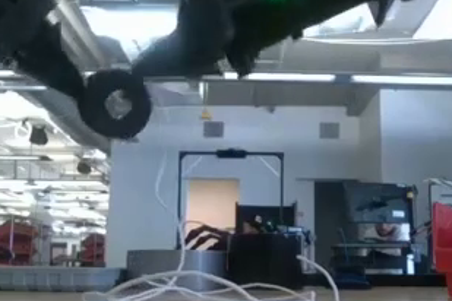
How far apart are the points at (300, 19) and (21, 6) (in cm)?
21.5
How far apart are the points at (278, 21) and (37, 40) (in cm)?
21.6
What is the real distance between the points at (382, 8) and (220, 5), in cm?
13.6
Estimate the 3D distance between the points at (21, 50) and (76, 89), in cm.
6.4
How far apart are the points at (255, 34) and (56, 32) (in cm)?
19.1
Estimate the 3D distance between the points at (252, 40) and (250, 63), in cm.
7.9
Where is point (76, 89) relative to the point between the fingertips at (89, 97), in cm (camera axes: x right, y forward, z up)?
-0.9, -1.5, 0.3
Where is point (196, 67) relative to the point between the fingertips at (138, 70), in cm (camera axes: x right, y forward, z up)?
5.3, -2.6, -0.6
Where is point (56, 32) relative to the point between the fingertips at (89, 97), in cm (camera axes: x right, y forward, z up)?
-1.6, -4.9, 4.6
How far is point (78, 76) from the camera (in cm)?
46.9
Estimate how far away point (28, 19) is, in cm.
36.8
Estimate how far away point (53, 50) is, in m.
0.449
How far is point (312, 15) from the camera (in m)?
0.378
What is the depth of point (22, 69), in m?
0.434
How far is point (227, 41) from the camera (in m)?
0.331
